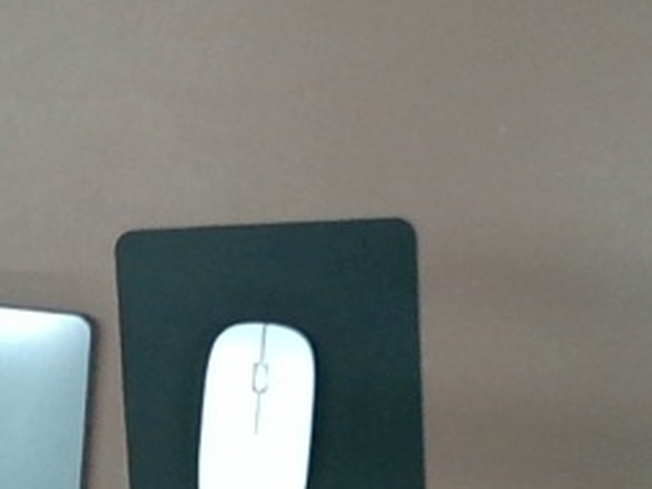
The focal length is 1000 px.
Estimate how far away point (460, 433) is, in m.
0.553
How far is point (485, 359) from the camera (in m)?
0.549
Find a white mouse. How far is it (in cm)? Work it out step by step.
Pixel: (261, 366)
Opposite edges: (201, 421), (311, 430)
Size in pixels = √((311 - 201)² + (430 - 421)²) = 110 px
True size ≈ 6.0 cm
Depth = focal length · true size / size in pixels = 1000 · 6.0 / 110 = 54.5 cm
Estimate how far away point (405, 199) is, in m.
0.543
